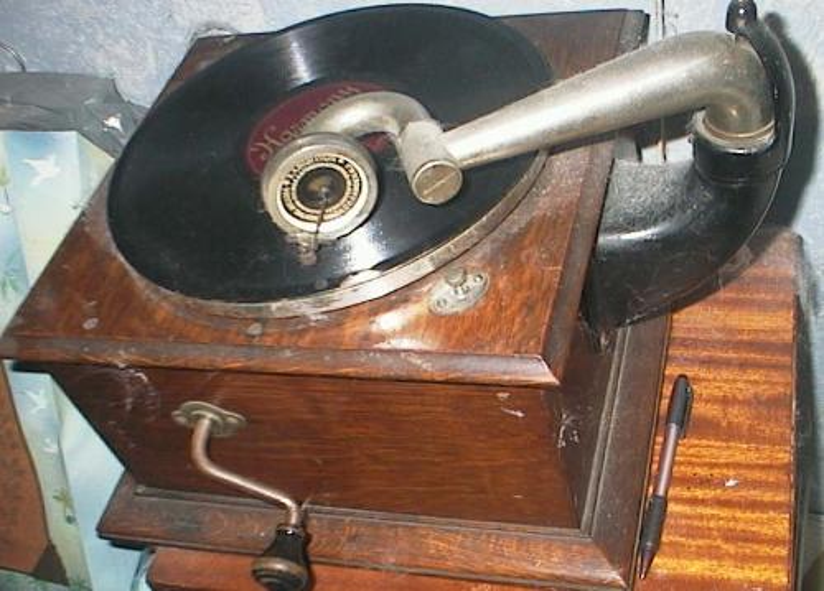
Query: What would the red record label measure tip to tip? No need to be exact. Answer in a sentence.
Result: It's 84 mm long.
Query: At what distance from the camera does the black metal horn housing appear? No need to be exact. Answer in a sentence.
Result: That's 870 mm.
